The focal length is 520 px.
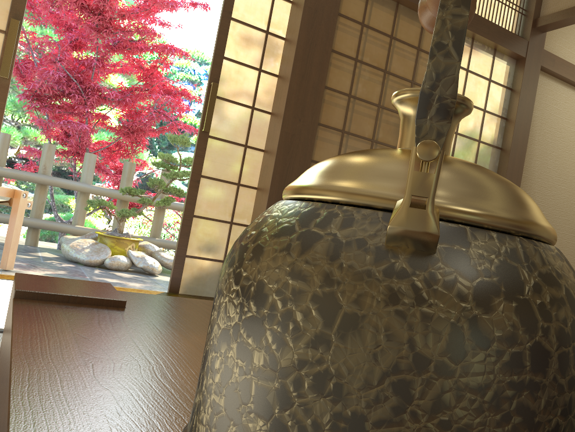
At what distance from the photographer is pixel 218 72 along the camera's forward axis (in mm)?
3180

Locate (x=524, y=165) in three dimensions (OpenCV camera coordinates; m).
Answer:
(2.00, -0.43, 4.34)

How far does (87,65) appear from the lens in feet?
18.3

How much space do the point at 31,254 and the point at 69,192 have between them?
4455 millimetres

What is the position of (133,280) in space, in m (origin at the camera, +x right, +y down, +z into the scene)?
(-1.20, 0.50, 4.02)

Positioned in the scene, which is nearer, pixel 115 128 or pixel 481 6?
pixel 481 6

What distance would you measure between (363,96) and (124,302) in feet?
10.3

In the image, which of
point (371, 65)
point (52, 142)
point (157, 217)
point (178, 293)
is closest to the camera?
point (178, 293)

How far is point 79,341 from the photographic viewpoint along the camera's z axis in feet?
1.56

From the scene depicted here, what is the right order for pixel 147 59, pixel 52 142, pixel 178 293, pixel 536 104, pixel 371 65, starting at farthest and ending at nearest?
pixel 147 59 → pixel 52 142 → pixel 536 104 → pixel 371 65 → pixel 178 293

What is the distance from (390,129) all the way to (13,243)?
2.69 meters

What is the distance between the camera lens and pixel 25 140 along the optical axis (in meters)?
8.17

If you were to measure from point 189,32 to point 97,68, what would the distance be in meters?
4.18

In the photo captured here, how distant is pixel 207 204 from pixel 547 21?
10.2 feet

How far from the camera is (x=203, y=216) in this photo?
3200 millimetres

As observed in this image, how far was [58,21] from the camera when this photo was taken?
641 centimetres

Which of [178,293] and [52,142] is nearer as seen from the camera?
[178,293]

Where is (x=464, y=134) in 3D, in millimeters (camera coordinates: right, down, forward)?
(1390, -642, 4031)

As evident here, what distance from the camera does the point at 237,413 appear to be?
0.19 m

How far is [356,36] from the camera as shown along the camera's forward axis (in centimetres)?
351

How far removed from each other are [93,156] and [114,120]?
3.81m

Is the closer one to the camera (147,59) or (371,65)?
(371,65)

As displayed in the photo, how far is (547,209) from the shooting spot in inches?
178
